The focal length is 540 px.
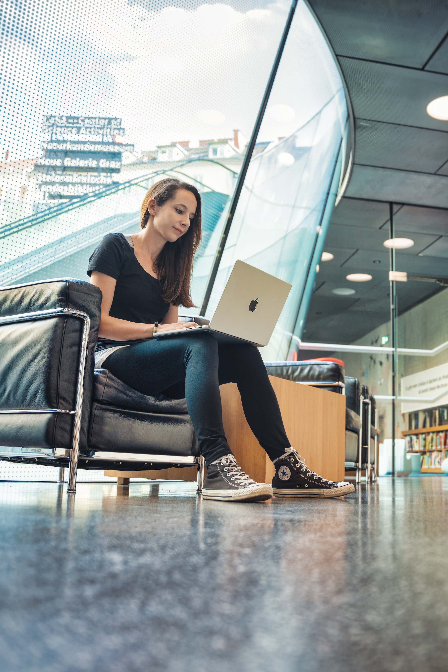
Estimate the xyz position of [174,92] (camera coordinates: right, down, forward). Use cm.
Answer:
(-34, -170, 379)

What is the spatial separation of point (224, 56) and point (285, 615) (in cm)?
444

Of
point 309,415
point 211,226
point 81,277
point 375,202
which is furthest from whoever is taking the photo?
point 375,202

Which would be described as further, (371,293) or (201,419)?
(371,293)

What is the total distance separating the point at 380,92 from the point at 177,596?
5.70 metres

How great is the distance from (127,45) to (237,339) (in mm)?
2531

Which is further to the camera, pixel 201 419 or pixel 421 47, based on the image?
pixel 421 47

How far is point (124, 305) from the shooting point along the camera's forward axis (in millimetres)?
2086

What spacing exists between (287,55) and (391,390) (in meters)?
4.84

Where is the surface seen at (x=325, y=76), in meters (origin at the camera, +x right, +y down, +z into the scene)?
(0.94, -2.40, 5.02)

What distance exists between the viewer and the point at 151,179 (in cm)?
379

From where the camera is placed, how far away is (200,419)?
1.61m

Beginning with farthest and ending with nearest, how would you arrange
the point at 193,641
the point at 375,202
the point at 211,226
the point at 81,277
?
the point at 375,202, the point at 211,226, the point at 81,277, the point at 193,641

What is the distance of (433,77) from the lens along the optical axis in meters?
5.00

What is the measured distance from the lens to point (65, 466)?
5.87ft

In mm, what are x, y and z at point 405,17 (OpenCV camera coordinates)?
(1446, -2542, 4328)

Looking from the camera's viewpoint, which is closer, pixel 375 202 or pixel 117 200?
pixel 117 200

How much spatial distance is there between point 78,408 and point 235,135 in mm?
3338

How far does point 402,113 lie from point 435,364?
379 cm

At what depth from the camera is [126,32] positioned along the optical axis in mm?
3428

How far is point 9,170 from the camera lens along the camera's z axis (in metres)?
2.85

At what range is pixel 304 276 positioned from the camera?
20.7 ft

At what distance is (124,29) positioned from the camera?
3.42 metres
